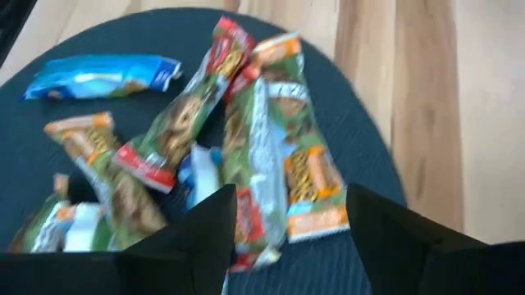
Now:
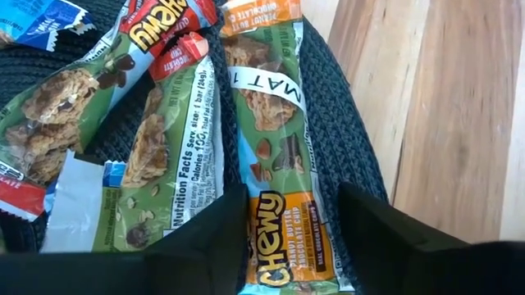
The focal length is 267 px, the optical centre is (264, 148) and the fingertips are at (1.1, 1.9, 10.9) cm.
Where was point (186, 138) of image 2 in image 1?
[253, 124]
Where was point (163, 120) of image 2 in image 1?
[241, 115]
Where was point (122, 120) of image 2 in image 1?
[213, 122]
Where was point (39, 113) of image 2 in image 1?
[173, 123]
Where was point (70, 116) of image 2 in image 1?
[188, 123]
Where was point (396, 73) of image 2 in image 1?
[382, 70]
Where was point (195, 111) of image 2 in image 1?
[257, 108]
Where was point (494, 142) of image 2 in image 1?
[449, 105]
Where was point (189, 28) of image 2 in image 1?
[246, 63]
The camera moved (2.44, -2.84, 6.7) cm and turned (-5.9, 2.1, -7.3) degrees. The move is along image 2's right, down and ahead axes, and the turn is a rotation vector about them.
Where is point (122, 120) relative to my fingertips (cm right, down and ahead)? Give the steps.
In image 1: (213, 122)
Lens distortion: small
Corrected for the turn = (213, 122) rotated by (5.9, -2.1, 7.3) degrees = (207, 87)
Shift in x = 207 − 122 = 85 px
Pixels from centre = 207 − 264 = -57 px
Depth = (focal length × move right − pixels from centre × move ahead) ÷ shift = (267 × 2.44 − (-57) × 6.7) ÷ 85 = (651.48 − (-381.9)) ÷ 85 = 1033.38 ÷ 85 = 12.2 cm
Right of the camera = (x − centre x) × depth ÷ focal length = (122 − 264) × 12.2 ÷ 267 = -6.5 cm
Down from the camera = (y − centre y) × depth ÷ focal length = (120 − 148) × 12.2 ÷ 267 = -1.3 cm
Offset = (right, down, depth) − fingertips = (-6.5, -1.3, 12.2) − (1.1, 1.9, 10.9) = (-7.6, -3.2, 1.3) cm
Is that point where the fingertips would close? no
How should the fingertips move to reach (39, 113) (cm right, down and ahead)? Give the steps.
In image 1: (173, 123)
Lens distortion: small
Corrected for the turn = (173, 123) rotated by (5.9, -2.1, 7.3) degrees = (166, 82)
Shift in x = 166 − 39 = 127 px
Pixels from centre = 166 − 264 = -98 px
Depth = (focal length × move right − pixels from centre × move ahead) ÷ shift = (267 × 2.44 − (-98) × 6.7) ÷ 127 = (651.48 − (-656.6)) ÷ 127 = 1308.08 ÷ 127 = 10.3 cm
Right of the camera = (x − centre x) × depth ÷ focal length = (39 − 264) × 10.3 ÷ 267 = -8.7 cm
Down from the camera = (y − centre y) × depth ÷ focal length = (113 − 148) × 10.3 ÷ 267 = -1.4 cm
Offset = (right, down, depth) − fingertips = (-8.7, -1.4, 10.3) − (1.1, 1.9, 10.9) = (-9.8, -3.3, -0.6) cm
Is that point where the fingertips would close? no
